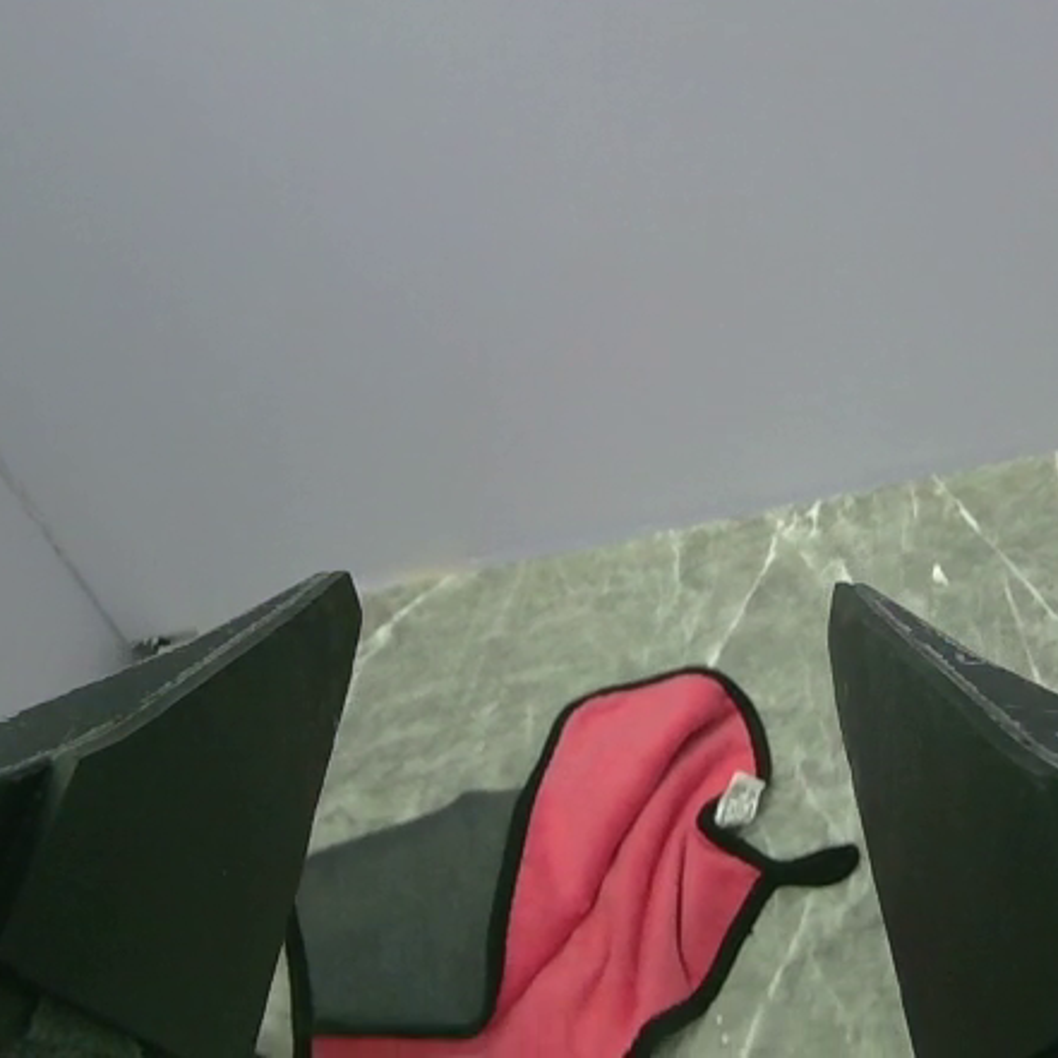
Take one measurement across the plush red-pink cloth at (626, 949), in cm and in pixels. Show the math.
True size: about 11.0 cm
Endpoints: (519, 866), (701, 1006)
Apparent size = sqrt((701 - 519)^2 + (1006 - 866)^2) = 230 px
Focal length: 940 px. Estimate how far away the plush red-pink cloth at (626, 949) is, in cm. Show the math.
Distance from the camera = focal length * true size / apparent size = 940 * 11.0 / 230 = 45.0 cm
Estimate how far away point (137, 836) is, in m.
0.085
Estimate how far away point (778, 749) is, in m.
0.528
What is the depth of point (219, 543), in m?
0.630
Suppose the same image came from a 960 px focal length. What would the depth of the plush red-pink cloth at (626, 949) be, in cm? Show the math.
Distance from the camera = focal length * true size / apparent size = 960 * 11.0 / 230 = 45.9 cm
